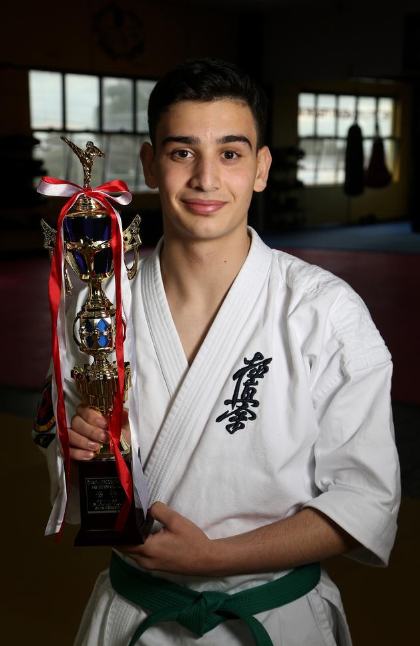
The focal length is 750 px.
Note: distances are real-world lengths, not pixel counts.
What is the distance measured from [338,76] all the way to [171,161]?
12.8m

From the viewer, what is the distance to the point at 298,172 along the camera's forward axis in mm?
16985

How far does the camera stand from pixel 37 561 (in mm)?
2783

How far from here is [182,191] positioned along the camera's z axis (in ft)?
4.26

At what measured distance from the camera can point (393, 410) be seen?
4274mm

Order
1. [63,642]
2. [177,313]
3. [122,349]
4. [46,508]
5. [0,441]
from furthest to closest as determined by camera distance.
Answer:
[0,441] → [46,508] → [63,642] → [177,313] → [122,349]

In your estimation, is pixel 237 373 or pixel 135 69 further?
pixel 135 69

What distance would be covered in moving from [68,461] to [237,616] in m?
0.40

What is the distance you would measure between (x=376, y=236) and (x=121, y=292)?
14029mm

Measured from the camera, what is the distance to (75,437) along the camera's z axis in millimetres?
1249

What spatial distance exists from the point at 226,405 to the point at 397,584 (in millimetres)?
1637

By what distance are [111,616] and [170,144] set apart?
2.77 ft

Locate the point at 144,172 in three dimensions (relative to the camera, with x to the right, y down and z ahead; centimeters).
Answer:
(-13, -30, 150)

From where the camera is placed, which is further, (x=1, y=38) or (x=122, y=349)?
(x=1, y=38)

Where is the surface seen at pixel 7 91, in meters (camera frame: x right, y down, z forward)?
(-3.08, -3.52, 11.44)

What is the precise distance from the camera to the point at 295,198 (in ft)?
52.8

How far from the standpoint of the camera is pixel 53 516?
1358 mm

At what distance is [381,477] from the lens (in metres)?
1.22

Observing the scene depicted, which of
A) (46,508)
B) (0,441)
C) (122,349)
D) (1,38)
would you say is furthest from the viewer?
(1,38)

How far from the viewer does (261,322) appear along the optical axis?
4.44 ft

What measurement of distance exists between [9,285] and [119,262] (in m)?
8.22

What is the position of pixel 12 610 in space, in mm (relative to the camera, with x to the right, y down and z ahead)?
(-654, 949, 2476)

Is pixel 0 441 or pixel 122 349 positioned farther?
pixel 0 441
